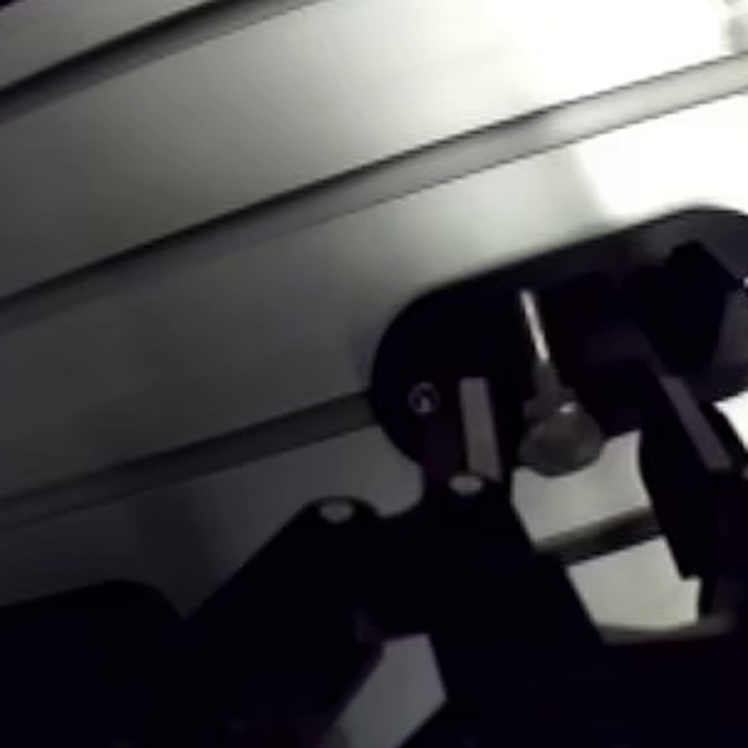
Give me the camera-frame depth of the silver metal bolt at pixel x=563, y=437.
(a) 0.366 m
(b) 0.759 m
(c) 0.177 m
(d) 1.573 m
(c)
